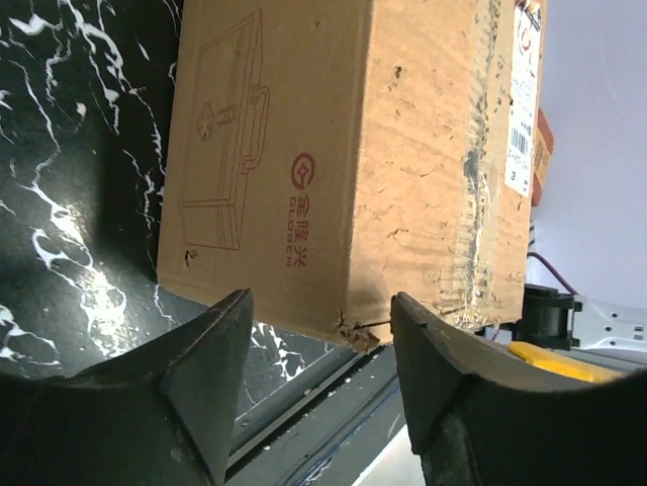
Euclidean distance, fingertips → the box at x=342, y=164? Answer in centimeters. 5.0 cm
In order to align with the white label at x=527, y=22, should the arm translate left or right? right
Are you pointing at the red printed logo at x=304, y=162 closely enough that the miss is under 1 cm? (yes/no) no
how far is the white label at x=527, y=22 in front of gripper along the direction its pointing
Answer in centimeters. 18.3 cm
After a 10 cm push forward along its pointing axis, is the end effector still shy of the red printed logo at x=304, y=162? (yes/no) no
